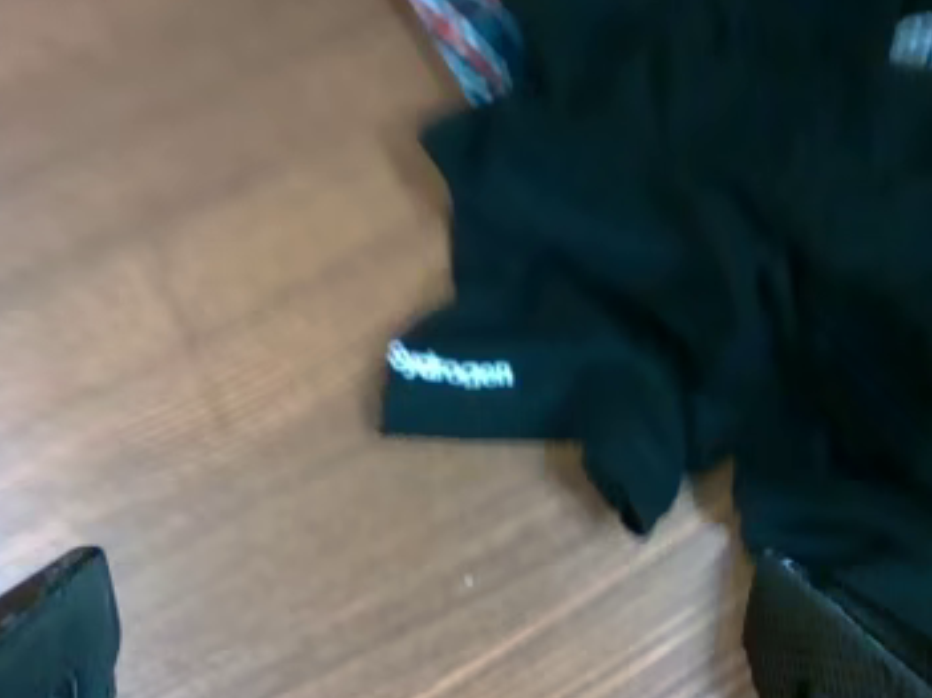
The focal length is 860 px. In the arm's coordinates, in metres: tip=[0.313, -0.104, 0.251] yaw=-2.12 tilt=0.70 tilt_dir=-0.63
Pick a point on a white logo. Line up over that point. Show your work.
White logo: pixel (420, 367)
Going straight down, the gripper lands at: (408, 535)
Error right in the picture ≈ 0.003 m
Error up in the picture ≈ 0.065 m
Picture right, in the arm's axes = (cos(yaw), sin(yaw)) = (cos(-2.12), sin(-2.12)) = (-0.522, -0.853)
Picture up, in the arm's axes = (-sin(yaw), cos(yaw)) = (0.853, -0.522)
Move = error right × picture right + error up × picture up = 0.003 × (-0.522, -0.853) + 0.065 × (0.853, -0.522) = (0.054, -0.036) m
New position = tip + move = (0.313, -0.104) + (0.054, -0.036) = (0.367, -0.140) m
Length of the move = √(0.054² + (-0.036)²) = 0.065 m
Lined up before moving (within 0.02 m)? 0.065 ≥ 0.02, so no
